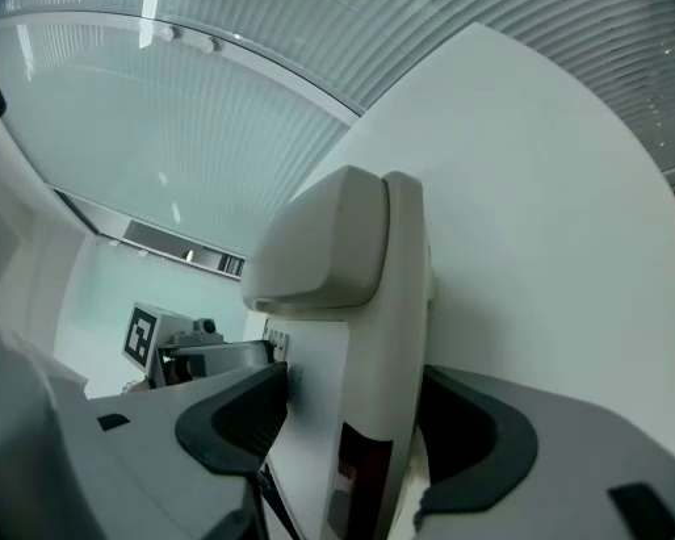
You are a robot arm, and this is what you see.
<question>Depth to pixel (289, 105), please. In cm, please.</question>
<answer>36.0 centimeters from the camera.</answer>
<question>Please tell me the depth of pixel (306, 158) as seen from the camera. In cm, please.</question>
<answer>Approximately 49.5 centimeters.</answer>
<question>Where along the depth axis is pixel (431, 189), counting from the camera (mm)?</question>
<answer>I'd say 146 millimeters.</answer>
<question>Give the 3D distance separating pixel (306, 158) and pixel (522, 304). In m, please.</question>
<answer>About 0.557 meters apart.</answer>
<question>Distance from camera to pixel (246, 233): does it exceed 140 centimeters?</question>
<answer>no</answer>
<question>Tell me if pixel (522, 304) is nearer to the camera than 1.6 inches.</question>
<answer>no</answer>
